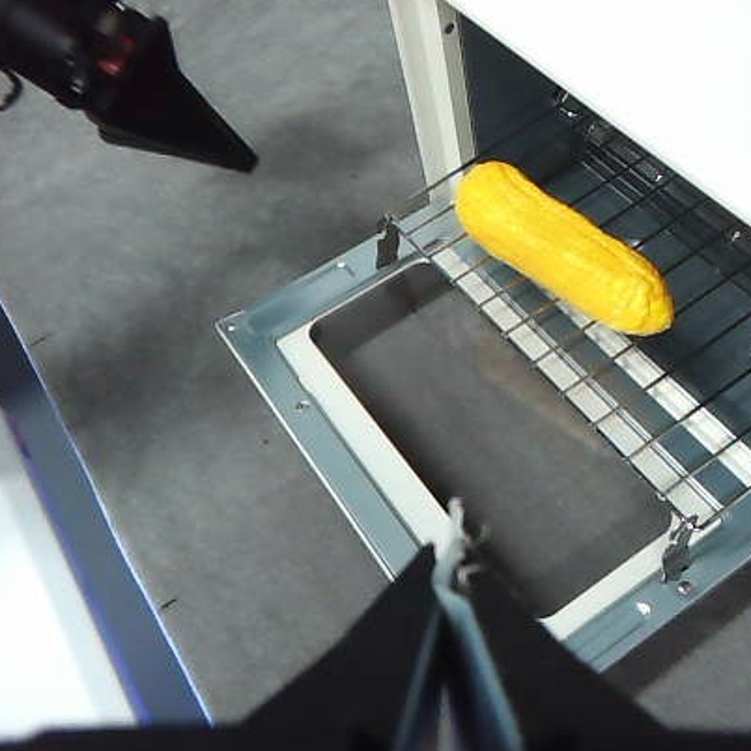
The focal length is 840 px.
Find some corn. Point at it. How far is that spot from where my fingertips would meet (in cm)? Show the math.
Where the fingertips would meet: at (449, 565), depth ≈ 13.4 cm
Corn: at (524, 226), depth ≈ 41.5 cm
Forward = object depth - fingertip depth = 41.5 - 13.4 = 28.1 cm
Right of the fingertips ≈ 3.6 cm
Down from the fingertips ≈ -11.3 cm
Total distance = √(forward² + right² + down²) = √(28.1² + 3.6² + (-11.3)²) = 30.5 cm
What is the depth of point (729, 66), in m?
0.32
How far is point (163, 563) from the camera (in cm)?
46.6
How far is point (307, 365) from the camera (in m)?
0.48
